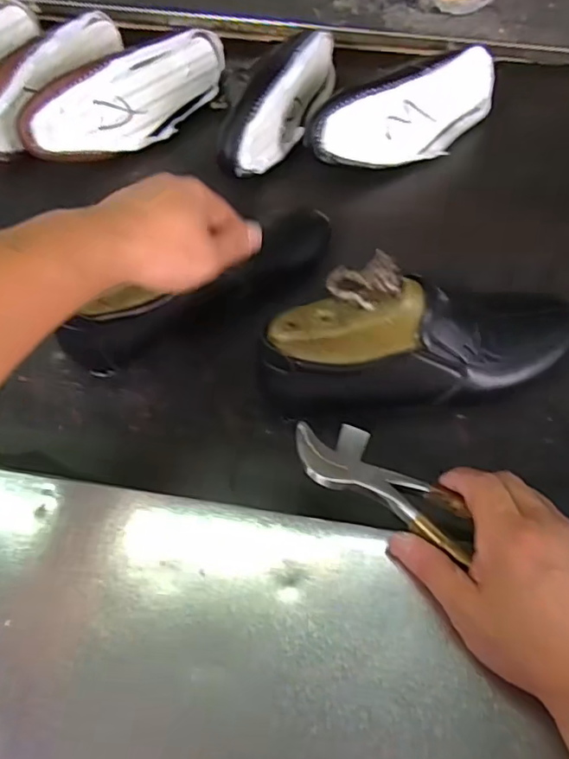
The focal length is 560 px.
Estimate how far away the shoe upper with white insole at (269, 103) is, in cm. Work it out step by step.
Opposite edges: (328, 31), (230, 172)
Actual size: about 19.3 cm
Size in the image = sqrt((328 - 230)^2 + (172 - 31)^2) = 172 px
Depth = focal length * actual size / size in the image = 560 * 19.3 / 172 = 62.8 cm
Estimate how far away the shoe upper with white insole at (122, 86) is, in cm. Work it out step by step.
Opposite edges: (22, 143), (224, 61)
Actual size: about 25.2 cm
Size in the image = sqrt((224 - 22)^2 + (143 - 61)^2) = 218 px
Depth = focal length * actual size / size in the image = 560 * 25.2 / 218 = 64.7 cm
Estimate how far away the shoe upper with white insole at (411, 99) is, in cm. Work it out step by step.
Opposite edges: (306, 142), (494, 85)
Actual size: about 22.4 cm
Size in the image = sqrt((494 - 306)^2 + (142 - 85)^2) = 196 px
Depth = focal length * actual size / size in the image = 560 * 22.4 / 196 = 64.0 cm
